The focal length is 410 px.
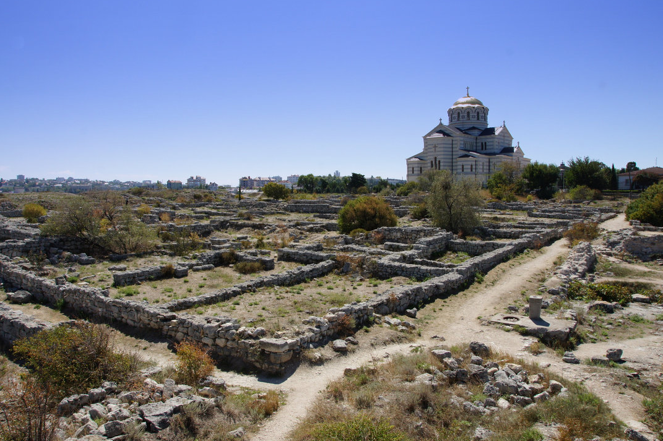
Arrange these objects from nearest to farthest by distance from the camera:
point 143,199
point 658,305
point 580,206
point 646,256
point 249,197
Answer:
point 658,305, point 646,256, point 580,206, point 143,199, point 249,197

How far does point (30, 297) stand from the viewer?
44.8 ft

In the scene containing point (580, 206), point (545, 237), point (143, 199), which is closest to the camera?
point (545, 237)

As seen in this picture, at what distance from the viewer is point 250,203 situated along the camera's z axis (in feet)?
163

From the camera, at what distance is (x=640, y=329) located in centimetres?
1114

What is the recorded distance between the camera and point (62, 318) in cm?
1200

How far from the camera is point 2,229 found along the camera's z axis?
2309 cm

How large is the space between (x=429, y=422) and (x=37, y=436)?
5.53 m

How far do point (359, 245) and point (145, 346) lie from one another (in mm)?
14147

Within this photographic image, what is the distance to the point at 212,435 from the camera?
20.2 feet

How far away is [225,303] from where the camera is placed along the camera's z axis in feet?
41.6

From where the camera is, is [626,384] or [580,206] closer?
[626,384]

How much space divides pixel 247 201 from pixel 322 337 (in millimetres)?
42576

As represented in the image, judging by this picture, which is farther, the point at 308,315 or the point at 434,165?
the point at 434,165

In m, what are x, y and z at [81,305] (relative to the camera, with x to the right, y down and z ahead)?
(-7.75, 2.63, 12.46)

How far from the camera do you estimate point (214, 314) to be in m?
11.6

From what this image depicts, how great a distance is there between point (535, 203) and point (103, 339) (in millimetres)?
50561

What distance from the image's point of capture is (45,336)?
27.5 feet

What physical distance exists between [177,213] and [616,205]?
47.5 m

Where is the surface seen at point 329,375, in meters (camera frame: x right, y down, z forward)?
(-0.04, 3.25, 8.59)

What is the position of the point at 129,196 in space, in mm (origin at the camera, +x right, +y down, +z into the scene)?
(-28096, -3338, 55911)

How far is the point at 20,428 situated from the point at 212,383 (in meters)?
3.15

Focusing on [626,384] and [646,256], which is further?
[646,256]
